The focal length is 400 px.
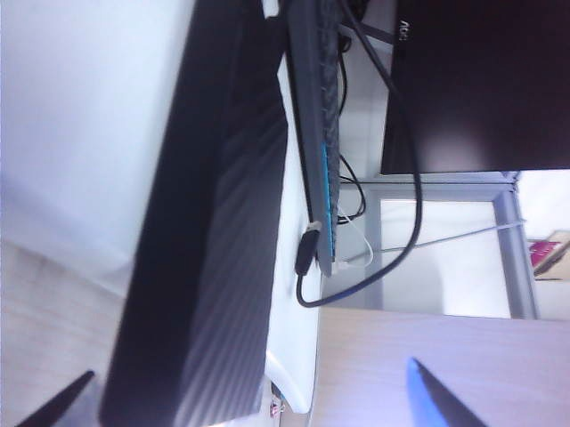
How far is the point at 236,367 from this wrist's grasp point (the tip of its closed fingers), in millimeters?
10

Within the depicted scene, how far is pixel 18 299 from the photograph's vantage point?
0.401ft

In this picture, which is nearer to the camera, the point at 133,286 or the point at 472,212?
the point at 133,286

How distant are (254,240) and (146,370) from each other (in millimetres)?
56

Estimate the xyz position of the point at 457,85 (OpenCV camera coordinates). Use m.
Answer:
(0.199, -0.156, 0.490)

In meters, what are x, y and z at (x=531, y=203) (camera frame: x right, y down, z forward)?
(0.581, -0.028, 0.990)

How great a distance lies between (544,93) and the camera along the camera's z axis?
48.8 cm

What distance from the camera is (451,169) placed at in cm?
62.6

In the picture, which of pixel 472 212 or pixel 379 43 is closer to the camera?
pixel 379 43

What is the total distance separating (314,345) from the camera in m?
0.480

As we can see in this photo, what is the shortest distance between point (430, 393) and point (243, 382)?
5.1 cm

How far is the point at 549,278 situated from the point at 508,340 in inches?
37.26

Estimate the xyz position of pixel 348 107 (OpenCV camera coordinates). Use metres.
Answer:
(0.095, -0.182, 0.683)

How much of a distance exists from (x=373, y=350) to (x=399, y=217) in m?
0.317

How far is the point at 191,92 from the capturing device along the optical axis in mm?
91

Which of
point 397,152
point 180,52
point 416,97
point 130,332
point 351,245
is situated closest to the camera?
point 130,332

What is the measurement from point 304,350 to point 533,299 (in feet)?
1.739

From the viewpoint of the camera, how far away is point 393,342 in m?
0.614

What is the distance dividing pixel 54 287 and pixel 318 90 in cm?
19.5

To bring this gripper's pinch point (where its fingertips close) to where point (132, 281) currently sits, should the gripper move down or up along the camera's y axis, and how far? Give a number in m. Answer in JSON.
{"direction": "up", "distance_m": 0.026}

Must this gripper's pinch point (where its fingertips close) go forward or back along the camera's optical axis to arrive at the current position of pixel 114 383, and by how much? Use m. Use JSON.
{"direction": "back", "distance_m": 0.027}

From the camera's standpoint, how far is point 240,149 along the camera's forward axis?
4.10 inches

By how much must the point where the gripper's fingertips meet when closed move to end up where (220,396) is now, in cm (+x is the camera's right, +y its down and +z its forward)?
(-0.7, 0.2, -0.5)

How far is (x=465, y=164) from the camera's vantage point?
24.12 inches

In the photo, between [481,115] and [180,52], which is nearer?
[180,52]

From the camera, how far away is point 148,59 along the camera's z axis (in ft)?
0.263

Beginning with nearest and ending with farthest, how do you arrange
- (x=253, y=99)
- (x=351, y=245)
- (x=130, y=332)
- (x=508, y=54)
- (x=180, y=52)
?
1. (x=130, y=332)
2. (x=180, y=52)
3. (x=253, y=99)
4. (x=508, y=54)
5. (x=351, y=245)
